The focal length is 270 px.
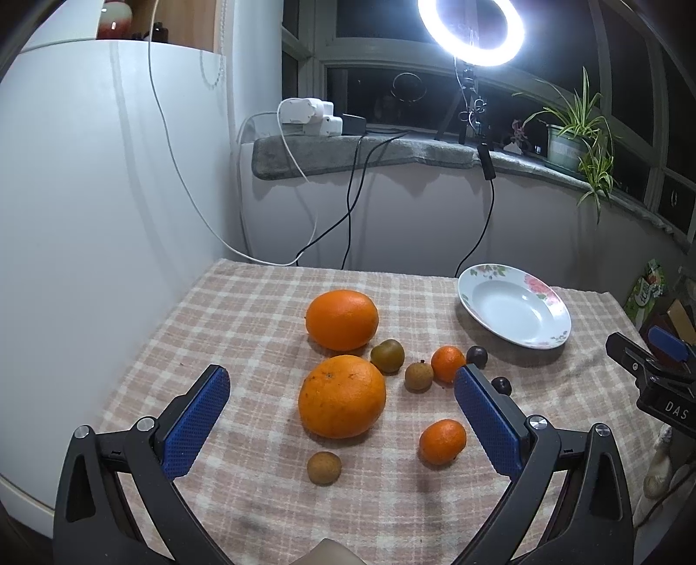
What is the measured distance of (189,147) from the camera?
0.32 metres

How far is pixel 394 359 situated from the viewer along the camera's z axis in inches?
9.86

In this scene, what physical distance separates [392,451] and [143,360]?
0.29 metres

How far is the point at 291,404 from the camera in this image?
0.23 metres

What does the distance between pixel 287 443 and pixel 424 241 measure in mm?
455

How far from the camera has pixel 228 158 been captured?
0.44 m

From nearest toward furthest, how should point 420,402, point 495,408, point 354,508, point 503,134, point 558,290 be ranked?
point 495,408 → point 354,508 → point 420,402 → point 558,290 → point 503,134

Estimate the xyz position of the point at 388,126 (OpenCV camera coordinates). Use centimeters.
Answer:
(20.6, -74.3, 105.1)

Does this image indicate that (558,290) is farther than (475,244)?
No

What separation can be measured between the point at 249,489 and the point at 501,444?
18.8cm

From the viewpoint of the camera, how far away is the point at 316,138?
42.9 centimetres

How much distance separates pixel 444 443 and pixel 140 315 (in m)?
0.36

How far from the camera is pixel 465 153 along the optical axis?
404mm

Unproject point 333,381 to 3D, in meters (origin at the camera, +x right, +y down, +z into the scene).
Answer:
(-0.007, 0.069, 0.192)

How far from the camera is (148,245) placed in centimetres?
27.6

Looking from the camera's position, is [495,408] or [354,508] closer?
[495,408]

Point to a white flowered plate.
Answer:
(513,310)

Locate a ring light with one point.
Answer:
[472,31]

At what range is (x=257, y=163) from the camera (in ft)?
1.48

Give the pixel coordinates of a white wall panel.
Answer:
(87,217)
